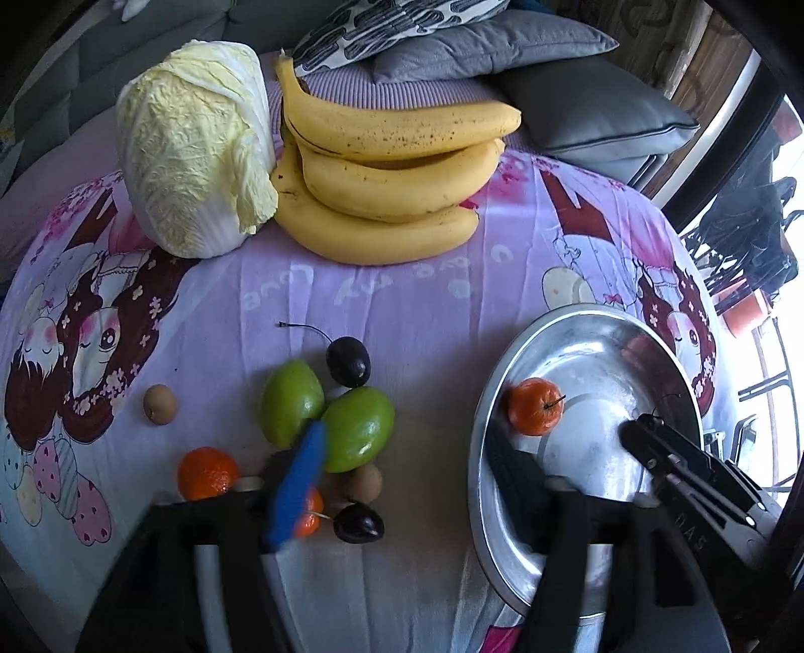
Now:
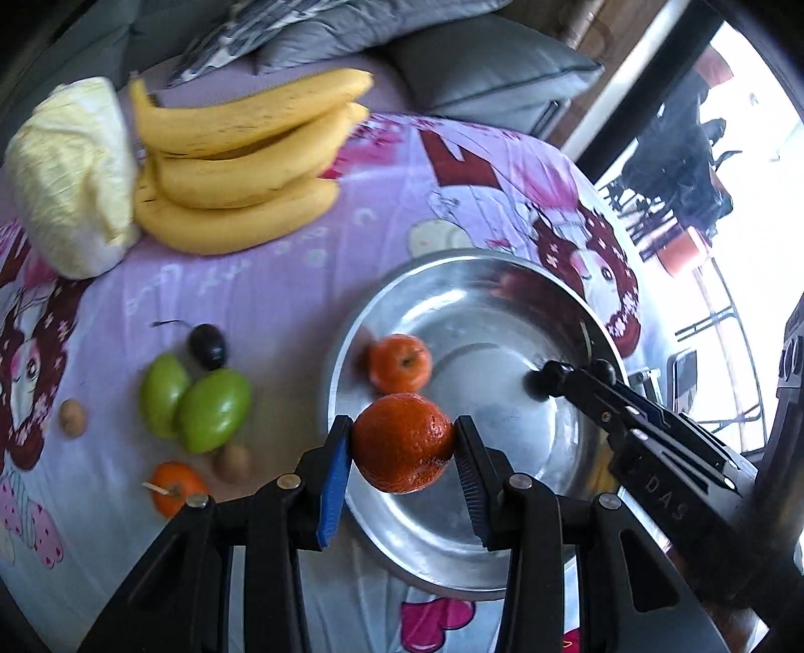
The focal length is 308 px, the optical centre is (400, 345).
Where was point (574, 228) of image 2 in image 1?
[670, 289]
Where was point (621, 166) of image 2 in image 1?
[700, 219]
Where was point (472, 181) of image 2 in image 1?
[589, 231]
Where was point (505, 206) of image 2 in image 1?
[617, 261]
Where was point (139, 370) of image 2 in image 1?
[257, 371]
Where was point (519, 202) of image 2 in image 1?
[628, 258]
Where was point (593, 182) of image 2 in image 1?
[679, 237]
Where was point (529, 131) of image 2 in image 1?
[628, 182]
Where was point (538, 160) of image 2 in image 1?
[641, 216]
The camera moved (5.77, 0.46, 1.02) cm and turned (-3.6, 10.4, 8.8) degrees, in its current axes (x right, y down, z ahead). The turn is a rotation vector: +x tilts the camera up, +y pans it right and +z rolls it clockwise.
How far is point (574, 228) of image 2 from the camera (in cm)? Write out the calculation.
Match in image 1: (670, 289)
Lens distortion: too large to triangulate
Estimated depth ≈ 29.6 cm
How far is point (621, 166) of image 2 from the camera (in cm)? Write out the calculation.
Match in image 1: (700, 219)
Lens distortion: too large to triangulate
Estimated depth ≈ 73.8 cm
